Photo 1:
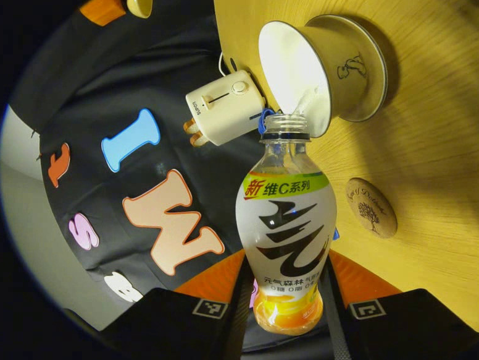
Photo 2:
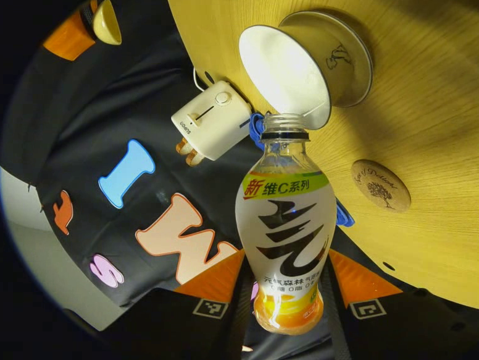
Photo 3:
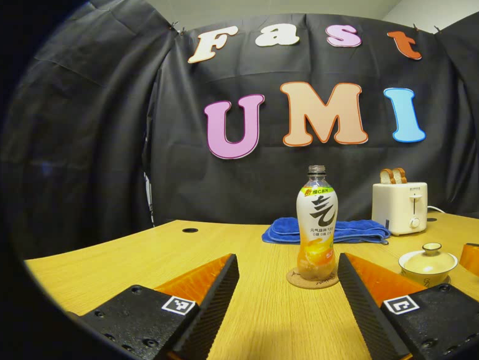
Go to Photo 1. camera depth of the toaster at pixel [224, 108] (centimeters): 38.1
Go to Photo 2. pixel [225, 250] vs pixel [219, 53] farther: pixel [225, 250]
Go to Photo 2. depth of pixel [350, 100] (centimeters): 11.7
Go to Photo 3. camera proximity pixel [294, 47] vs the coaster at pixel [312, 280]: coaster at pixel [312, 280]
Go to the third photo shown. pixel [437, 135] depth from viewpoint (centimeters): 49.9
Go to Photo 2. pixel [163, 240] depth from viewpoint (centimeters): 68.5
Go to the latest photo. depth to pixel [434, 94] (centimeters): 50.0
